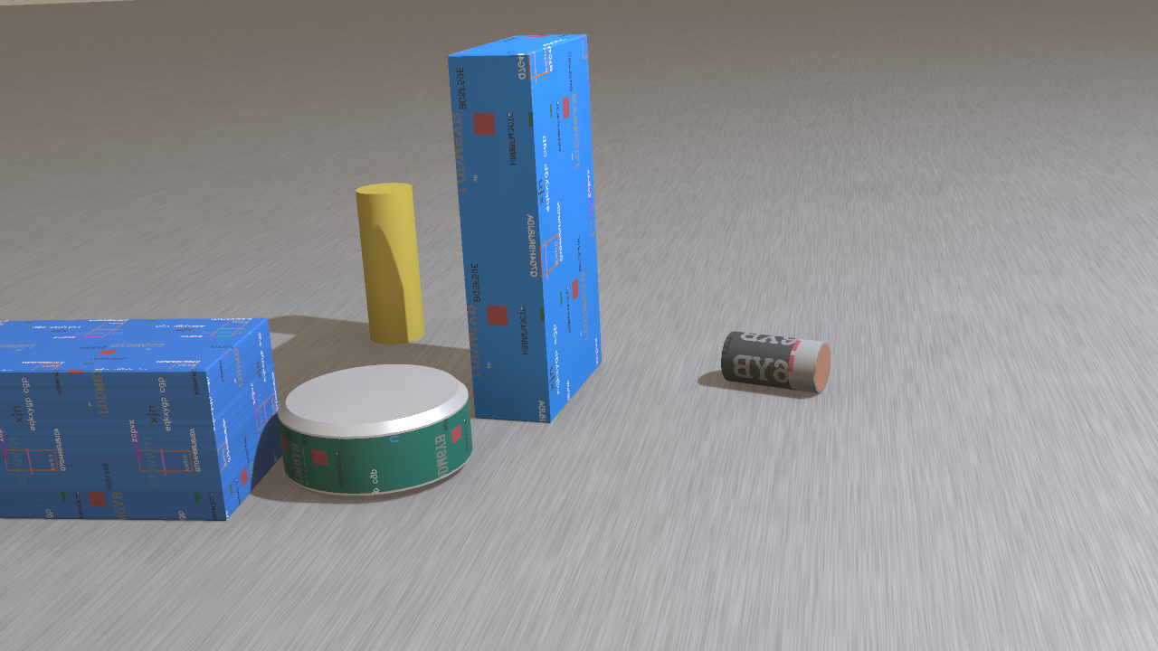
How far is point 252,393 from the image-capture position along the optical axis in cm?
57.5

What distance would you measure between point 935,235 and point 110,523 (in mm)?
629

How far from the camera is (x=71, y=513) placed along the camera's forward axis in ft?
1.817

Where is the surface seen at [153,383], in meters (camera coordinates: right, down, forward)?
(-0.173, 0.024, 0.531)

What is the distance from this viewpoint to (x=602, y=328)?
2.550ft

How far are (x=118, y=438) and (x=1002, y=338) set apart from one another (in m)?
0.465

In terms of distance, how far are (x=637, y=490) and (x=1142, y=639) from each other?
0.681 ft

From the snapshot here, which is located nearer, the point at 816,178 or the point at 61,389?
the point at 61,389

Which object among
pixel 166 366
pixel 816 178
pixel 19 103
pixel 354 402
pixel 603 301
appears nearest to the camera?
pixel 166 366

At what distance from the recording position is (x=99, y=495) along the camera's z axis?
0.550 metres

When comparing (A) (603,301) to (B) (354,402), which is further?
(A) (603,301)

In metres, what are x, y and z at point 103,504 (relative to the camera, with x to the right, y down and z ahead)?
(-0.200, 0.076, 0.551)

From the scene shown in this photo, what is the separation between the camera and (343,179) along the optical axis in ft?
4.216

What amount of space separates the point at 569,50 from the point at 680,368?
18.0 centimetres

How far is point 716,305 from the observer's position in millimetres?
812

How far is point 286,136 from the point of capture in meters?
1.579

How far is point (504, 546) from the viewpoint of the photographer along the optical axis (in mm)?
512
